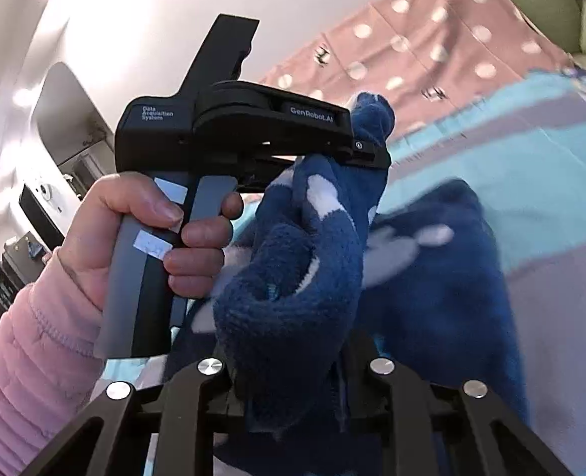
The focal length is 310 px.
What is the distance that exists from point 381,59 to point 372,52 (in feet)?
0.176

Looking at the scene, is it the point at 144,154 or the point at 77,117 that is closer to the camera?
the point at 144,154

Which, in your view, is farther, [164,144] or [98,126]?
[98,126]

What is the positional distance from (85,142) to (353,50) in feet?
12.777

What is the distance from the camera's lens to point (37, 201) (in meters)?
2.918

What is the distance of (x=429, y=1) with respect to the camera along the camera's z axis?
830 millimetres

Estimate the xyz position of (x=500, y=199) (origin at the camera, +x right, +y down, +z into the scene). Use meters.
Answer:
(0.211, -0.038, 0.262)

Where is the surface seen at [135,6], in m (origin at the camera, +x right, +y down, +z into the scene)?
(-0.958, -1.381, 1.283)

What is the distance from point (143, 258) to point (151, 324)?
0.115 ft

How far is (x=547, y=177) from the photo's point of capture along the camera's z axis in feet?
0.777

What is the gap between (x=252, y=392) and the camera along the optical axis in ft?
0.262

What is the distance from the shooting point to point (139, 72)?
1.543 meters

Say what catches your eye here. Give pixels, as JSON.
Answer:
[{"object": "pink quilted sleeve", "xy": [16, 380]}]

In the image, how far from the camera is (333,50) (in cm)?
108.6

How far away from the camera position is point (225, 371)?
8.1 cm

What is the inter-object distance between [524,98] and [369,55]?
0.699m

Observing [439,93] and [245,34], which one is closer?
[245,34]

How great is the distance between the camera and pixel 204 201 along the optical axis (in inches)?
6.54
